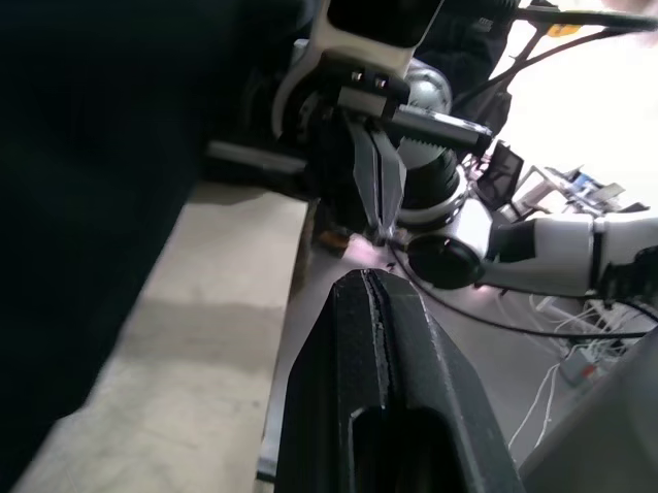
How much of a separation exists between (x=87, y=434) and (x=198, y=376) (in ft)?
0.26

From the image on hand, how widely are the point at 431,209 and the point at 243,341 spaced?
18.7cm

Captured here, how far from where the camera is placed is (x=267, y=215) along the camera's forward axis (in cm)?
52.4

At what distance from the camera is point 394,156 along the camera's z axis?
15.1 centimetres

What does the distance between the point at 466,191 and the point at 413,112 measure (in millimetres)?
158

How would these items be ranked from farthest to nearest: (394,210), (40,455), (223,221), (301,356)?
(223,221)
(40,455)
(394,210)
(301,356)

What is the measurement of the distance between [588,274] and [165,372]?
0.32m

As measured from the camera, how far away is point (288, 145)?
0.568ft

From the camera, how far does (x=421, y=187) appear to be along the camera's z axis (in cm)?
28.6

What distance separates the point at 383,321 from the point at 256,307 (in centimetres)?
32.4

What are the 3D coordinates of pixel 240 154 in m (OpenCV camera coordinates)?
(-0.037, -0.039, 0.171)

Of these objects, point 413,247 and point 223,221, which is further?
point 223,221

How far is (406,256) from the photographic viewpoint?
341 millimetres

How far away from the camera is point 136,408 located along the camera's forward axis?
256 millimetres

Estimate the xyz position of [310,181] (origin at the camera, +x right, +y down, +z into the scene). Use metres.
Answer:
(-0.007, -0.026, 0.160)

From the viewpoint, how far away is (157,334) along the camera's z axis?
1.008 feet

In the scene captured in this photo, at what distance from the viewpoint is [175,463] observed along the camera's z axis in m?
0.24

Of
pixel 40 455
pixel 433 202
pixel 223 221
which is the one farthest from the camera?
pixel 223 221

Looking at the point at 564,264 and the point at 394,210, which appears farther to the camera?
the point at 564,264

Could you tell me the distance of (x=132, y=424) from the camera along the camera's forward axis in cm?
24.7

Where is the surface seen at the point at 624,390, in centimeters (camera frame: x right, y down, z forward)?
(20.7, 10.1, 28.0)

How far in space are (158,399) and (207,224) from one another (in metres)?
0.22

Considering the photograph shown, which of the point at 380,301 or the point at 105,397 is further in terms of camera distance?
the point at 105,397
